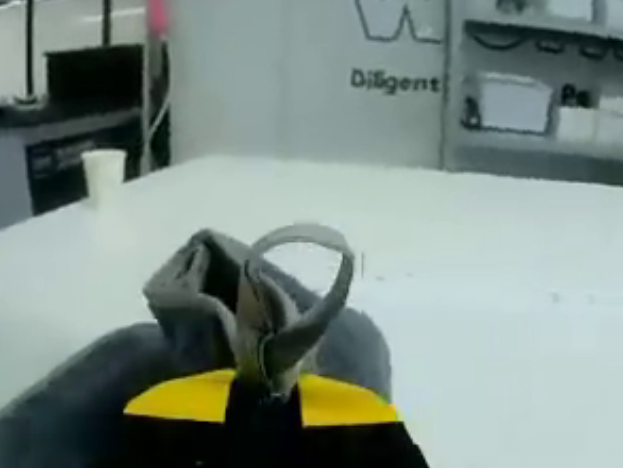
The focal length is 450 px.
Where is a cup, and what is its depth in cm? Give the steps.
Pixel: (105, 164)
Edge pixels: (103, 149), (103, 203)
Span in the image = 203 - 149 = 54 px
True span ~ 8.5 cm
Depth = focal length * true span / span in the image = 450 * 8.5 / 54 = 70.8 cm
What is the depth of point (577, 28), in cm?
154.0
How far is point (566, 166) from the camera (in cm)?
210.3
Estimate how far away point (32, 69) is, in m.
3.947
